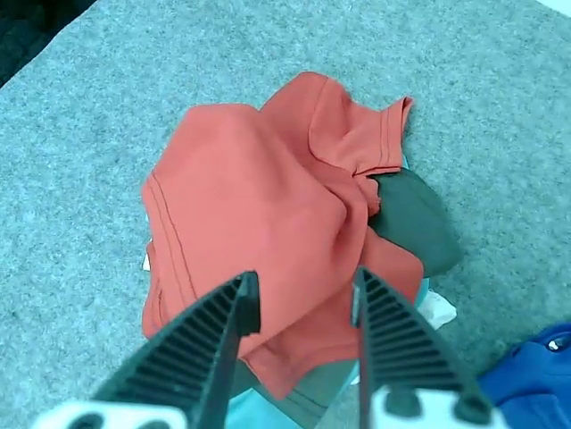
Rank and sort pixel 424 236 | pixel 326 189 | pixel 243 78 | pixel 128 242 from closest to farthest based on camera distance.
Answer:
pixel 326 189, pixel 424 236, pixel 128 242, pixel 243 78

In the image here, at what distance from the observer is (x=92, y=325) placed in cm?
31.5

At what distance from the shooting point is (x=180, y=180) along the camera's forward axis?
25.6cm

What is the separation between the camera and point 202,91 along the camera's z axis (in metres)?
0.36

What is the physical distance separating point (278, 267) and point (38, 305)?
231 millimetres

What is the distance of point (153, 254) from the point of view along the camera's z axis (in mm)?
249

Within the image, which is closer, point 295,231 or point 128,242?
point 295,231

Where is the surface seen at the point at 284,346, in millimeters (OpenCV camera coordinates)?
(0, 71, 218)

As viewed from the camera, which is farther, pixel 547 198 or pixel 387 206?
pixel 547 198

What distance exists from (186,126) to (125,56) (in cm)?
15.9

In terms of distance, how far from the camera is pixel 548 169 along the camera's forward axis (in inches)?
13.53

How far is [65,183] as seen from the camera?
343 millimetres

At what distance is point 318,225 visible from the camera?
206mm

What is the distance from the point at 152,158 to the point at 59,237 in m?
0.10

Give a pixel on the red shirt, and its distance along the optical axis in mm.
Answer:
(260, 215), 211 mm

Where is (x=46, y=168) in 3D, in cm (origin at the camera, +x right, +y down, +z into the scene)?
(-20.3, -4.0, 34.6)

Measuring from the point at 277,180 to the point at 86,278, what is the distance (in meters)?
0.20

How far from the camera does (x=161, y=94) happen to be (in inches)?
14.28
